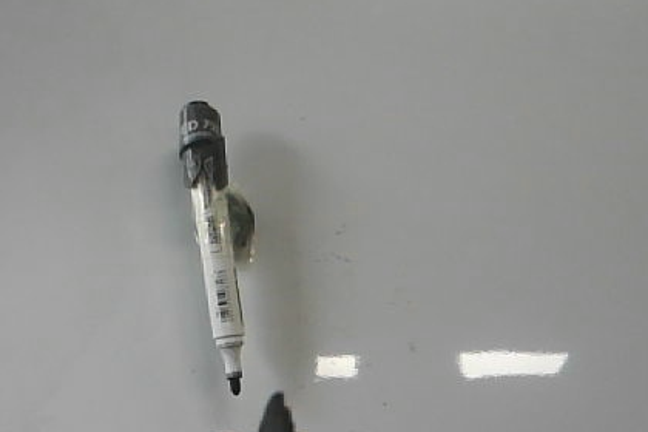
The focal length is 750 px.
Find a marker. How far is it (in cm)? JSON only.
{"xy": [202, 142], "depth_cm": 32.7}
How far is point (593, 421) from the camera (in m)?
0.354
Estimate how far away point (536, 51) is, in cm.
38.4
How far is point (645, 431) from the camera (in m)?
0.353
